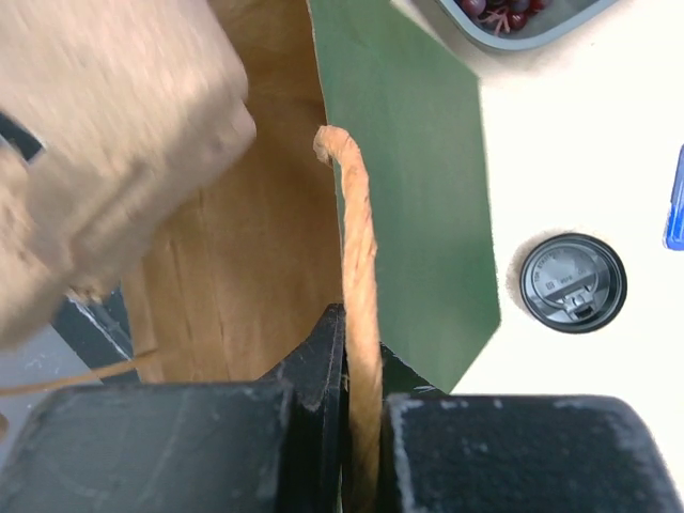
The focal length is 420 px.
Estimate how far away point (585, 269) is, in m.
0.398
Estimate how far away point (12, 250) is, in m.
0.077
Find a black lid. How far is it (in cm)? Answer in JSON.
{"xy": [573, 278], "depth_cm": 40.1}
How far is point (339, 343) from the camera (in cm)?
10.4
